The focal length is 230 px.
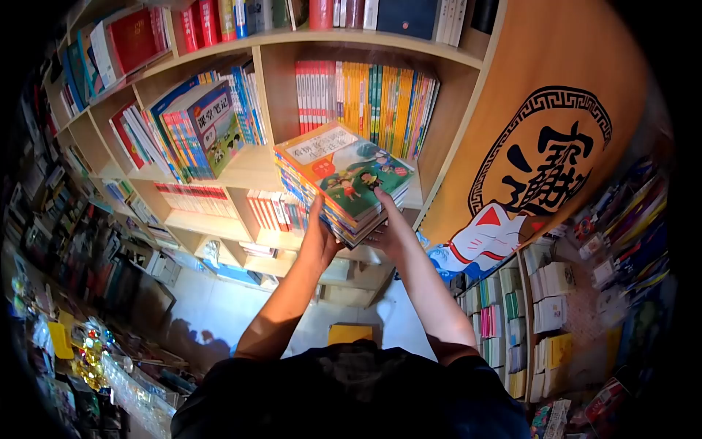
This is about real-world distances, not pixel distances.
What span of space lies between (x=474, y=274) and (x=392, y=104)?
1.301m

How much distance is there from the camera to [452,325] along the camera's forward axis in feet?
1.121

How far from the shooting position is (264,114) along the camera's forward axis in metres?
0.409

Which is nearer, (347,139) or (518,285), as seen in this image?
(347,139)

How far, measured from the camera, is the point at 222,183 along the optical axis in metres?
0.629

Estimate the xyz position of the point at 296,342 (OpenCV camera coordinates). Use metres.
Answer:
(-0.324, 0.865, 1.438)

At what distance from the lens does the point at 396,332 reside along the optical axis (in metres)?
1.490

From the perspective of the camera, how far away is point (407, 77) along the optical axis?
1.539ft

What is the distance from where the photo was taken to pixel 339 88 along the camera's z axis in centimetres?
52.4

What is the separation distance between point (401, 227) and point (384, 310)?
142.4 cm

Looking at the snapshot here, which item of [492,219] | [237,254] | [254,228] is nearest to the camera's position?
[492,219]

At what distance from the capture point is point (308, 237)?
40.5 cm

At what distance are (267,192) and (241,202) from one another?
0.102 m

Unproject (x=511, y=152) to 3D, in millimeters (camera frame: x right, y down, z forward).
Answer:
(554, -228, 552)

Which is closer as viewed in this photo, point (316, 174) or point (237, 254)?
point (316, 174)

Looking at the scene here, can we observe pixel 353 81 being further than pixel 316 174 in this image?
Yes

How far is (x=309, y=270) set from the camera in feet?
1.332

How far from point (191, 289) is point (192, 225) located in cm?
112.0

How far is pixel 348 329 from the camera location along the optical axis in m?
1.428

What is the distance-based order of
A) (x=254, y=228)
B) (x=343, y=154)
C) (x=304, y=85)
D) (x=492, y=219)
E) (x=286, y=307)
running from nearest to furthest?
(x=286, y=307)
(x=343, y=154)
(x=304, y=85)
(x=492, y=219)
(x=254, y=228)

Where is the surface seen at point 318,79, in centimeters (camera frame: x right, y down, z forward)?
(-6.1, -37.6, 50.6)

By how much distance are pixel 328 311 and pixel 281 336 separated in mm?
1273

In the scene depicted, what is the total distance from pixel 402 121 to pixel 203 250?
1.380 meters
